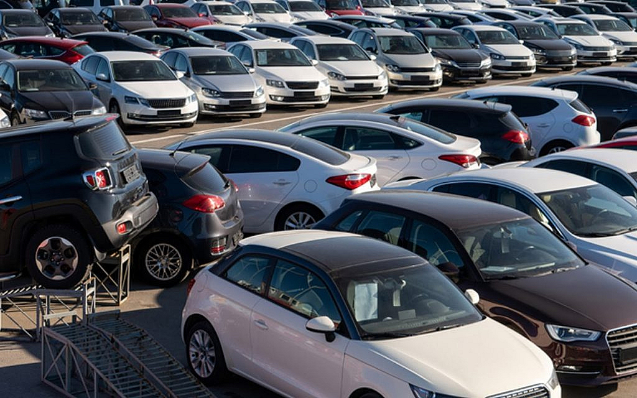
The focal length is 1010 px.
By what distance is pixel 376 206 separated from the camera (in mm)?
9883

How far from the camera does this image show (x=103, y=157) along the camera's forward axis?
10609 mm

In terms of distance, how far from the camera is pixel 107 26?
32.9 metres

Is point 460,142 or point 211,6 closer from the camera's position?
point 460,142

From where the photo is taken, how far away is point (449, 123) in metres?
16.5

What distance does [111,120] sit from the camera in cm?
1107

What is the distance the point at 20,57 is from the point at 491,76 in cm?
1365

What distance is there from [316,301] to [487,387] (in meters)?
1.57

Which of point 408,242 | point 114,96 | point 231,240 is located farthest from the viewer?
point 114,96

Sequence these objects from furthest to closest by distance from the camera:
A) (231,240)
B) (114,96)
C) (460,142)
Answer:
(114,96)
(460,142)
(231,240)

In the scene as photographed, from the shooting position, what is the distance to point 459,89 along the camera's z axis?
91.4 ft

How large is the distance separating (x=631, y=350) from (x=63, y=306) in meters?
5.83

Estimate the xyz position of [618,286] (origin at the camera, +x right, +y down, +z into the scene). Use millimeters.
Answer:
(2678, 782, 8992)

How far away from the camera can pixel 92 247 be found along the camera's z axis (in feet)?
34.8

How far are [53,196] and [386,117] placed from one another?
6444 millimetres

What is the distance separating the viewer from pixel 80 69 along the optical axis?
72.8 ft

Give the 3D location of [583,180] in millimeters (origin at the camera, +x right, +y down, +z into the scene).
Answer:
(2965, -206, 11266)

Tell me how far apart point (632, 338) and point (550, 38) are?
2542 cm

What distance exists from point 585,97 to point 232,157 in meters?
9.61

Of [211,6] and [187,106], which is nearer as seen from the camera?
[187,106]

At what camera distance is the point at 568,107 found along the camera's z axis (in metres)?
18.0

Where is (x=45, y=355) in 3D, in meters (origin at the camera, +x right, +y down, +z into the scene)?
(-2.43, 1.39, 8.94)

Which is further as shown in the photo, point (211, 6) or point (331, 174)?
point (211, 6)
